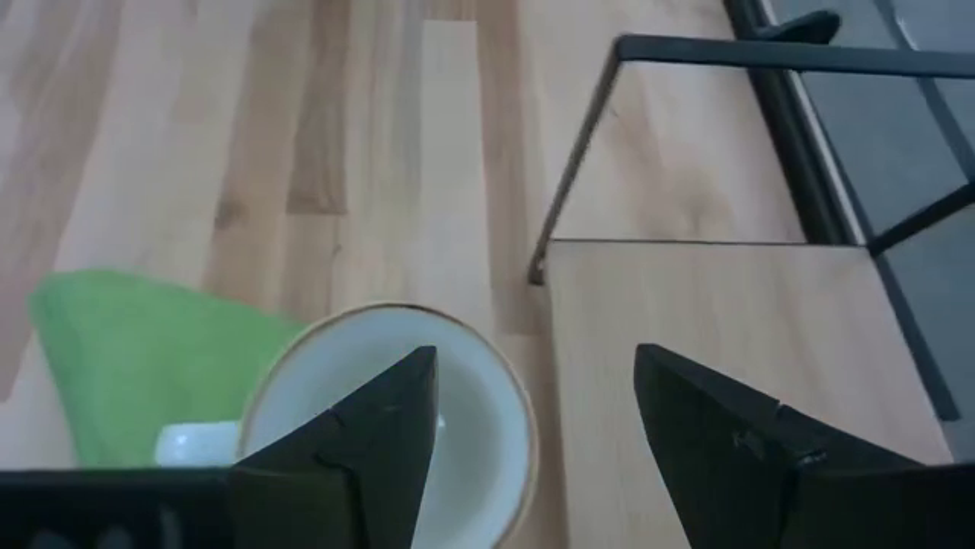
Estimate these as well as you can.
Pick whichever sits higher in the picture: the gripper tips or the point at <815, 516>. The gripper tips
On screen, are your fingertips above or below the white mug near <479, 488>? Above
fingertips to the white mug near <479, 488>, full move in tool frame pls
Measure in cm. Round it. Left: 1 cm, down: 6 cm, forward: 3 cm
